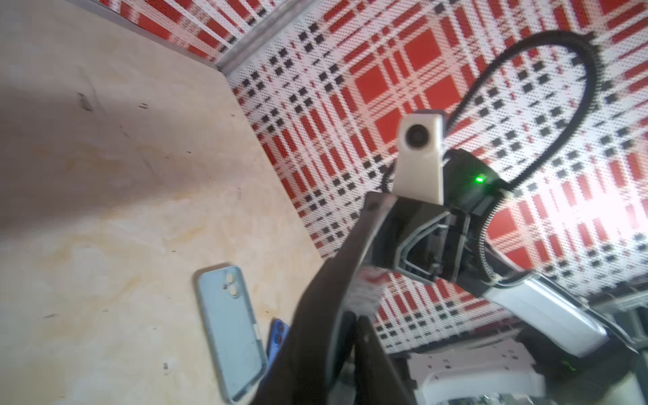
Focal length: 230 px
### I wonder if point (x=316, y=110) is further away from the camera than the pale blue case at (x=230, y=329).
yes

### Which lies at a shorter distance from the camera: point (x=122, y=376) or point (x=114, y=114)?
point (x=122, y=376)

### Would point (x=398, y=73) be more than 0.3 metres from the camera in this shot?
yes

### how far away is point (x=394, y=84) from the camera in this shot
0.594 metres

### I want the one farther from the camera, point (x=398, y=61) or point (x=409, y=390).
point (x=398, y=61)

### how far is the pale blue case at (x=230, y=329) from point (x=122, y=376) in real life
0.117 metres

